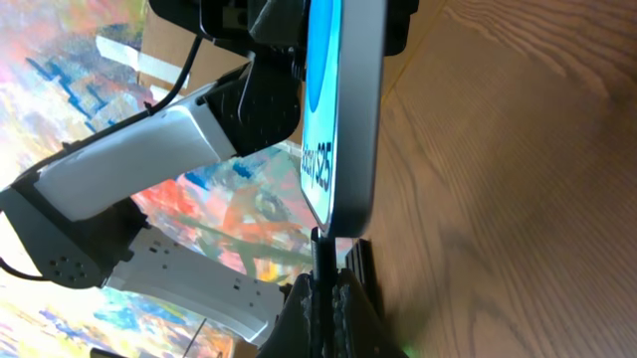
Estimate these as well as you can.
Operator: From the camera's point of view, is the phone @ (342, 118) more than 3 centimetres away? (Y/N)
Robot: Y
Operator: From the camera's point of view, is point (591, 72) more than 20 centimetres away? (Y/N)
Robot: Y
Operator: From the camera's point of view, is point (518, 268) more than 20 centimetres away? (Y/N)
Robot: Y
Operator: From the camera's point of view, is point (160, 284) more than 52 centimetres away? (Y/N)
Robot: N
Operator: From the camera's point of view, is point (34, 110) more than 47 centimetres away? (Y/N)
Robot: Y
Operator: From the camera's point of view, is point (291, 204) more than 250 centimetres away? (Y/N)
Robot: N
